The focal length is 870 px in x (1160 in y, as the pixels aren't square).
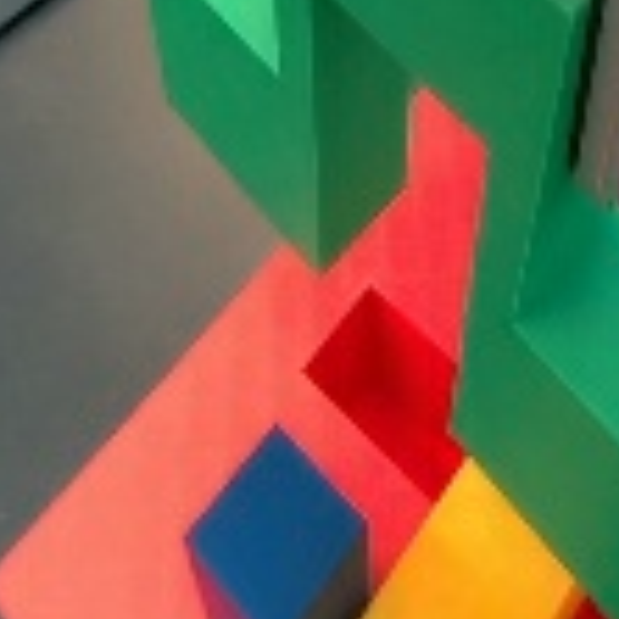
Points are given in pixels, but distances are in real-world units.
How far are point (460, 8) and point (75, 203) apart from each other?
0.997 ft

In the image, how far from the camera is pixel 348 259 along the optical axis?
0.305 metres

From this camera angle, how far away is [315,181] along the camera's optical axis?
188 millimetres

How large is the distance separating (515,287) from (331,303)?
6.13 inches

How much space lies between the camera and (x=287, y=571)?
0.200 meters

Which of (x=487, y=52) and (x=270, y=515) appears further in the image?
(x=270, y=515)

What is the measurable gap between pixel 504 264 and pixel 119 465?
0.167m

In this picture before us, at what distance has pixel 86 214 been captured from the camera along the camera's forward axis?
1.298 feet

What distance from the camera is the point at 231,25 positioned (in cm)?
18.6

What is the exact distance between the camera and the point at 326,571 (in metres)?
0.199

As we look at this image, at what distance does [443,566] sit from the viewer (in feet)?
0.740

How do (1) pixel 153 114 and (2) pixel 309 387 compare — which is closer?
(2) pixel 309 387

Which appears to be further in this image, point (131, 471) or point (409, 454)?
point (409, 454)

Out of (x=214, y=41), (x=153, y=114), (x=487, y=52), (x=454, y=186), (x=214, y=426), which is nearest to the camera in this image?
(x=487, y=52)

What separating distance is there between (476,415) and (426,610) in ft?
0.192

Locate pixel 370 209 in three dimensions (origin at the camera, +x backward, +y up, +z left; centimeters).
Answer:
(-21.1, 1.8, -1.5)

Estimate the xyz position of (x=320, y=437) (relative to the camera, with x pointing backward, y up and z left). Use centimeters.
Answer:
(-27.6, -2.9, -0.4)

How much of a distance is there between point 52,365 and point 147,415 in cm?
9.3

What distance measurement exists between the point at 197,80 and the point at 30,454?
172 mm

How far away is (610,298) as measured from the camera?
6.02 inches

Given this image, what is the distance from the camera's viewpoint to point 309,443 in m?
0.275

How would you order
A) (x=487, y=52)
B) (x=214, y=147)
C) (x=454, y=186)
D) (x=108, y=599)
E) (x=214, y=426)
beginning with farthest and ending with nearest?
(x=454, y=186), (x=214, y=426), (x=108, y=599), (x=214, y=147), (x=487, y=52)

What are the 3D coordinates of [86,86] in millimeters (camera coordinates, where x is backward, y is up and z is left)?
(-432, 82, 107)
